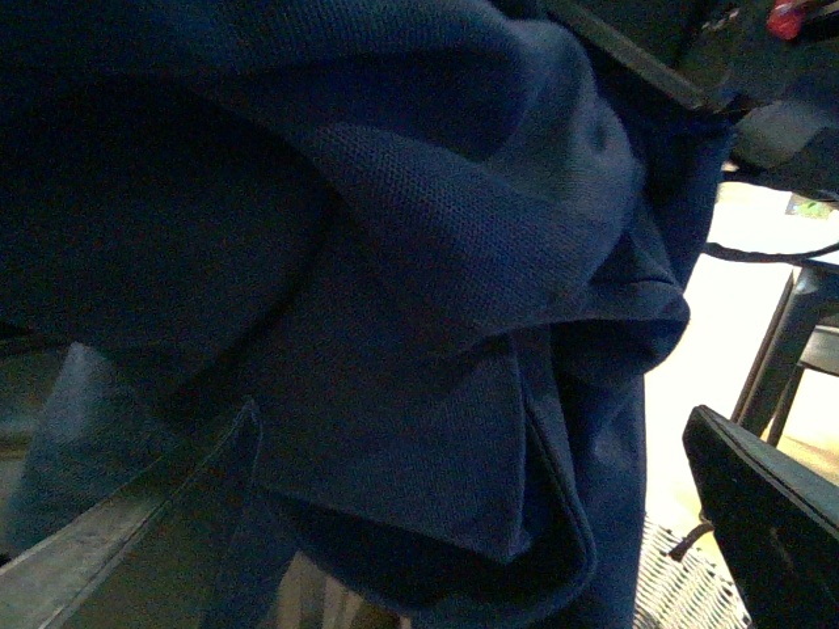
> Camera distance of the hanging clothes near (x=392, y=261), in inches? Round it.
~3 inches
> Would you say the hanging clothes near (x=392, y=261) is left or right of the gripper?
left
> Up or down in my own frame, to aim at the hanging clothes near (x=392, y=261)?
up
